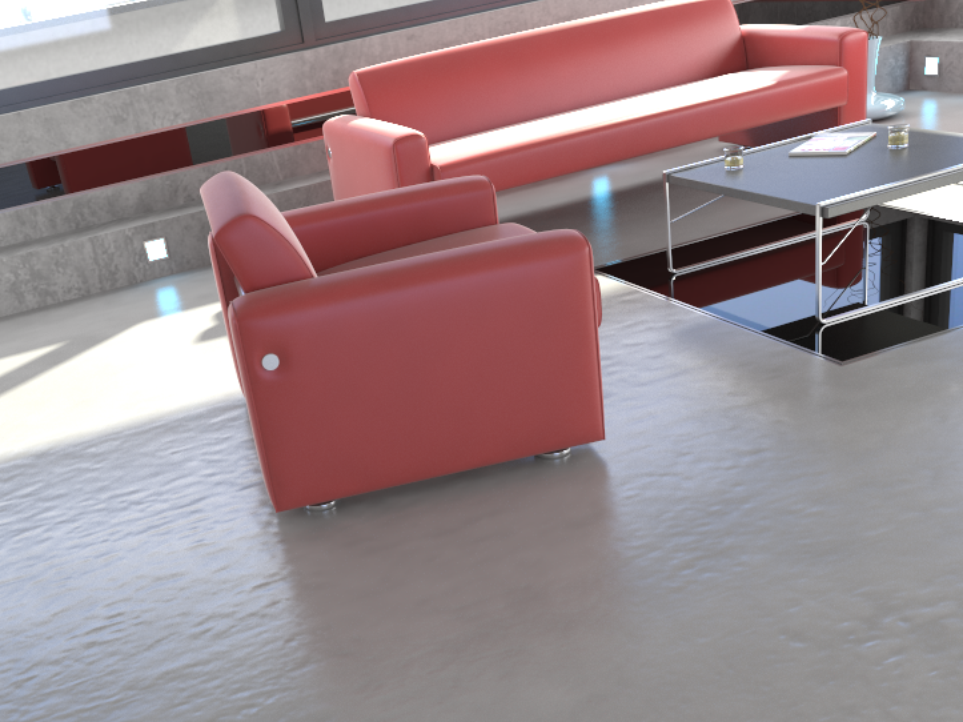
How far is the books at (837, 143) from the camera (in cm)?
479.6
